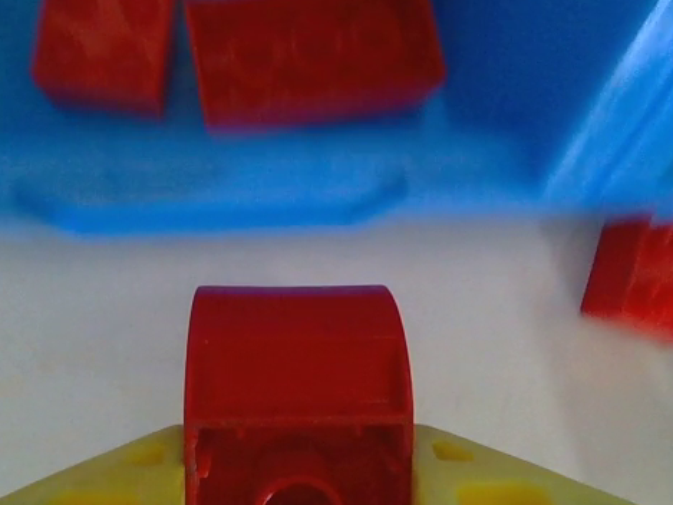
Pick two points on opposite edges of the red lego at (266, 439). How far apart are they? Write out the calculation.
Actual span ≈ 3.0 cm
Opposite edges: (185, 439), (412, 439)
Apparent span = 412 - 185 = 227 px
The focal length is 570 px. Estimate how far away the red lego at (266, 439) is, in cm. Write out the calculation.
Depth = focal length * actual span / apparent span = 570 * 3.0 / 227 = 7.5 cm
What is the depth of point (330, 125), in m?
0.15
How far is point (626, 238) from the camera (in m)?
0.16
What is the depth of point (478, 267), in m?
0.17
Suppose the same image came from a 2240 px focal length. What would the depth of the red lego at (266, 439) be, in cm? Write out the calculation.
Depth = focal length * actual span / apparent span = 2240 * 3.0 / 227 = 29.6 cm
